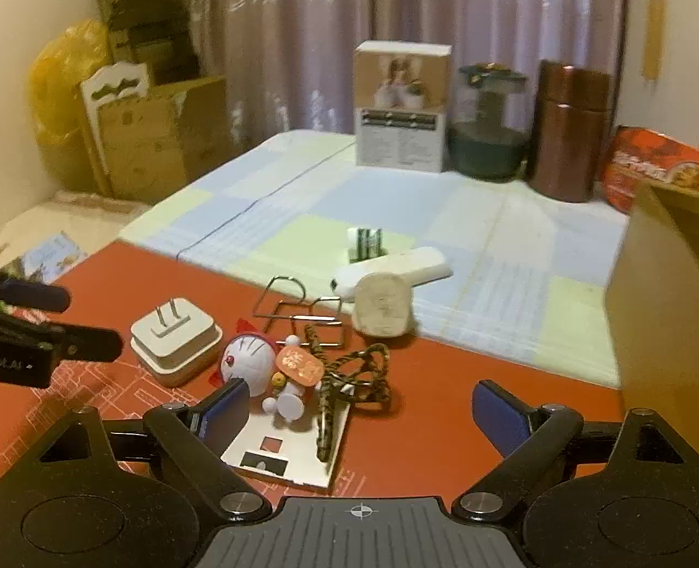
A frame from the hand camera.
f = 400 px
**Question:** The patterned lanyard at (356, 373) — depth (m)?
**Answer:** 0.265

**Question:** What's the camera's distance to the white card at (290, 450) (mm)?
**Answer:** 239

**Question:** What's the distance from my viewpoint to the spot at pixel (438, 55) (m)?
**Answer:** 0.488

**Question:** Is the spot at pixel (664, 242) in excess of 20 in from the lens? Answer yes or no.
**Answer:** No.

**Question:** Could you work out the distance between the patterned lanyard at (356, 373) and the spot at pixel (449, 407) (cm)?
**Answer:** 6.8

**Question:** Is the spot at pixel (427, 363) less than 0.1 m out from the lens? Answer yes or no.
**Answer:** No.

